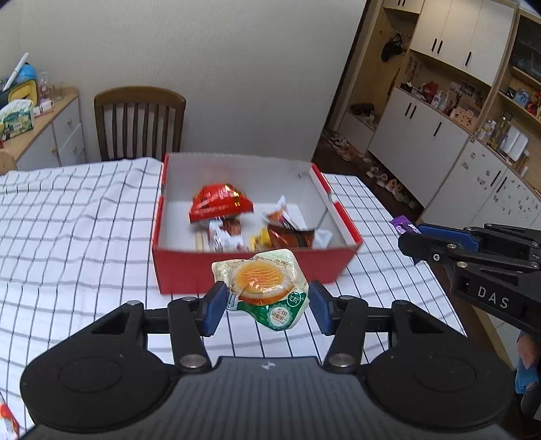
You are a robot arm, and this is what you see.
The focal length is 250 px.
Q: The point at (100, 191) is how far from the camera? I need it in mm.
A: 422
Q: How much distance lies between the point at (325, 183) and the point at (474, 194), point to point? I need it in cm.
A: 174.5
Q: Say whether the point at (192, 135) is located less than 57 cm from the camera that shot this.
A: No.
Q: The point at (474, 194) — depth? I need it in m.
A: 1.398
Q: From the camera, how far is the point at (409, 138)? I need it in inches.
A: 76.5
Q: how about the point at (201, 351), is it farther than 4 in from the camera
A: No.
